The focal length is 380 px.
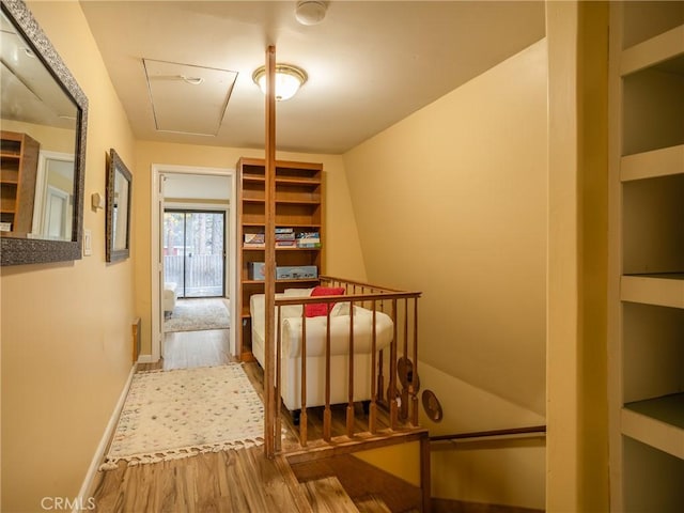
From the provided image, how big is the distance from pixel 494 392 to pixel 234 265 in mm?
3048

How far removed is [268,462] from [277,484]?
0.76ft

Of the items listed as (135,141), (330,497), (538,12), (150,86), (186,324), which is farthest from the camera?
(186,324)

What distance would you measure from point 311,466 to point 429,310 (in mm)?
1870

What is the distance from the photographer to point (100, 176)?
7.45ft

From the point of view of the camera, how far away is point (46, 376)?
1.35 m

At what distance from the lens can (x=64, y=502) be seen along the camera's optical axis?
1.55 m

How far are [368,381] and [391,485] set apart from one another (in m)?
0.71

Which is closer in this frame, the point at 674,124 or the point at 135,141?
the point at 674,124

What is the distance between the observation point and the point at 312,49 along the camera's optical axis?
7.13ft

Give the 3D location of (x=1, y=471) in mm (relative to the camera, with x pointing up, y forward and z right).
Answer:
(-588, 1031, -929)

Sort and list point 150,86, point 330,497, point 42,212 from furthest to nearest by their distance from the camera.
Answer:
point 150,86, point 330,497, point 42,212

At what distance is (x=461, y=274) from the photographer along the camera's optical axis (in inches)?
122

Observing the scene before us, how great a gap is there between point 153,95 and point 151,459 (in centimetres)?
250

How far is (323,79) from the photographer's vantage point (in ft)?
8.34

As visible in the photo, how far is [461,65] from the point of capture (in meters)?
2.29

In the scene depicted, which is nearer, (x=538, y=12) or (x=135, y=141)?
(x=538, y=12)

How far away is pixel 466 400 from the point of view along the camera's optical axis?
3.47 m

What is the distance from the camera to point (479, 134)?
2469 mm

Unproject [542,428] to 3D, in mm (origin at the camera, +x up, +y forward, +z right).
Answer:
(-1203, 2650, 1406)

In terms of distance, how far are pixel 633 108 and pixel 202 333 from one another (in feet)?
18.5

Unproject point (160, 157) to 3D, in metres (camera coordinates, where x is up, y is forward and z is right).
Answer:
(1.08, 4.14, -1.99)

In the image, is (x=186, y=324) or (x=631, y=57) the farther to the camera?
(x=186, y=324)
